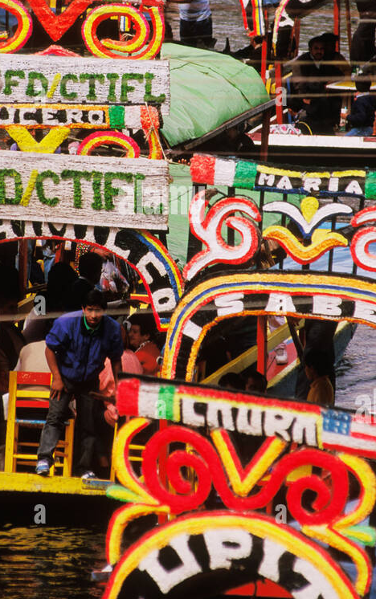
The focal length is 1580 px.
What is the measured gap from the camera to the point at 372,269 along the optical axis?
35.6 ft

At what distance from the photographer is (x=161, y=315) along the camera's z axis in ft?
39.9

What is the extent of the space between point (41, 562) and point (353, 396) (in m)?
4.83

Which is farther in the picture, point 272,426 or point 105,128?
point 105,128

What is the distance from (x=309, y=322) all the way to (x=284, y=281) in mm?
4198

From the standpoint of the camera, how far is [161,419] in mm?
7848

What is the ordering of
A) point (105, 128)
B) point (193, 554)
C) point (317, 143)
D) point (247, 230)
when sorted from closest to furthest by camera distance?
point (193, 554) < point (247, 230) < point (105, 128) < point (317, 143)

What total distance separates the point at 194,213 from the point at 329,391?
2.09 m

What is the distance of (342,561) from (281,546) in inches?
11.7

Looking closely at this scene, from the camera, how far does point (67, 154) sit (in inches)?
474

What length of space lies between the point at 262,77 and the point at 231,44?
6.16 metres

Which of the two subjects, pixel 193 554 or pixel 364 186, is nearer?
pixel 193 554

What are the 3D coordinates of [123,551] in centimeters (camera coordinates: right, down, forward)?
(-32, 124, 779)

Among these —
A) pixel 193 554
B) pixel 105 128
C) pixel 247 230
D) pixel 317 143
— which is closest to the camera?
pixel 193 554

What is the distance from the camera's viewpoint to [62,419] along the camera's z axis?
12405 millimetres

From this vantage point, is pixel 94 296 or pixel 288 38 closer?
pixel 94 296

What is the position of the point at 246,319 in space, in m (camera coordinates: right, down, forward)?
(0.54, 0.19, 14.75)

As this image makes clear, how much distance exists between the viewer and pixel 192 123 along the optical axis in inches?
708

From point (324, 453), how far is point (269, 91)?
14.2m

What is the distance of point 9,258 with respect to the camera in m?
14.4

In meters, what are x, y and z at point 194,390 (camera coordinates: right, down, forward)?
(0.03, 0.45, 7.77)

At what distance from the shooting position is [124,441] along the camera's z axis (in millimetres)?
7755

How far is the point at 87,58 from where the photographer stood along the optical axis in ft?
45.0
